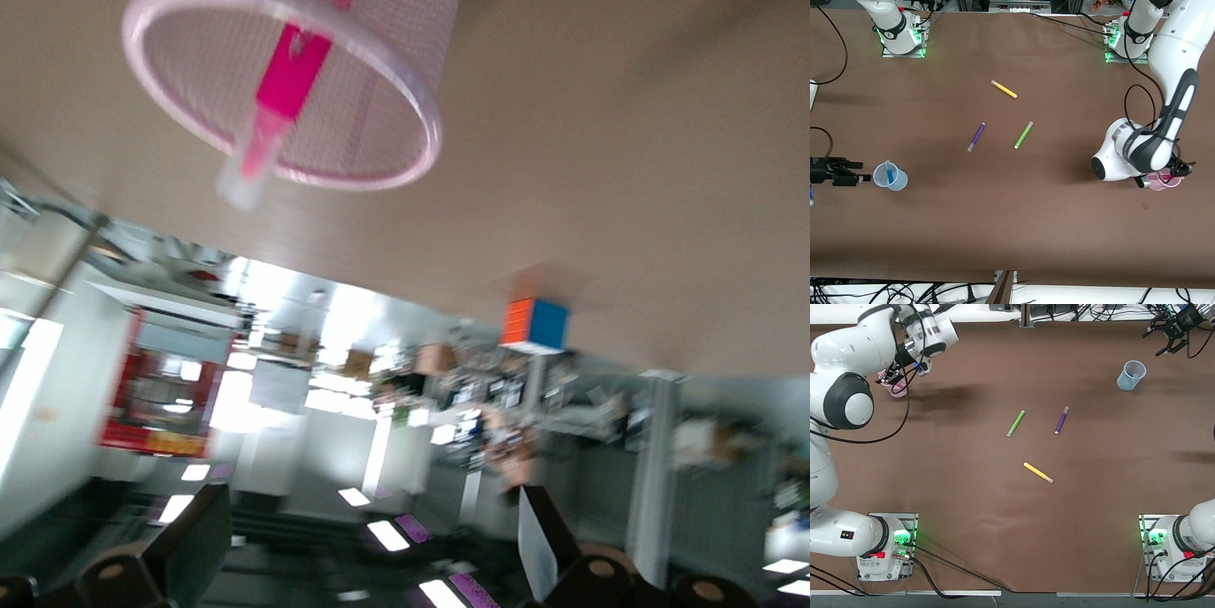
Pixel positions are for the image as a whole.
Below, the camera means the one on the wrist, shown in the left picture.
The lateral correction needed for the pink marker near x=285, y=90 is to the left.
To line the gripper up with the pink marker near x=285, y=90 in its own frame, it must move 13.3 cm up.
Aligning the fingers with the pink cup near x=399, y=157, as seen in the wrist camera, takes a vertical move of 11.6 cm up.
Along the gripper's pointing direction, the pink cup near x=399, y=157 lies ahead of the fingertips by 2.7 cm.
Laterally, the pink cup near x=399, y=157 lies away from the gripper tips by 0.7 cm to the right.
